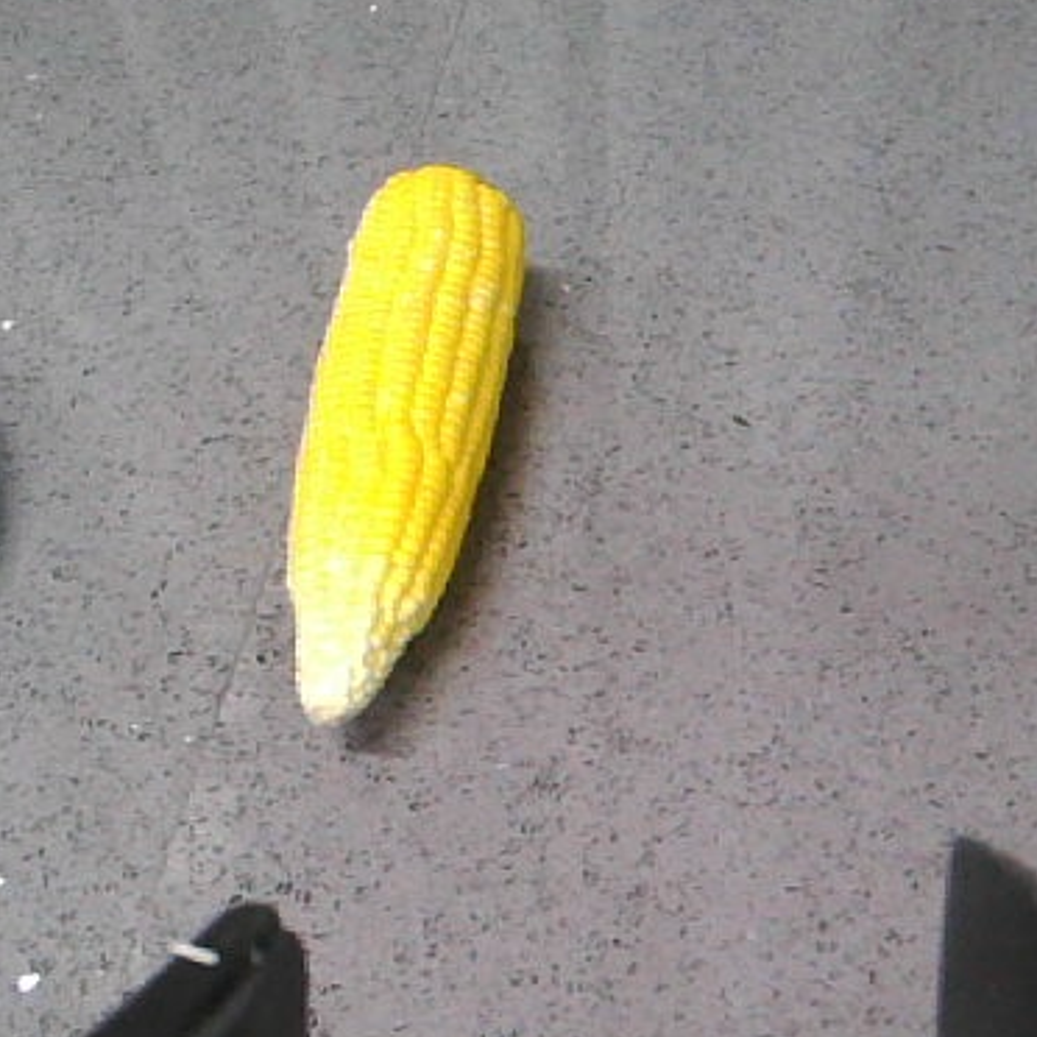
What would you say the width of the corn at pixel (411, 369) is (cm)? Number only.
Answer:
4.4
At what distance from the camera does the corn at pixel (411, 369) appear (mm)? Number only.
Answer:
353
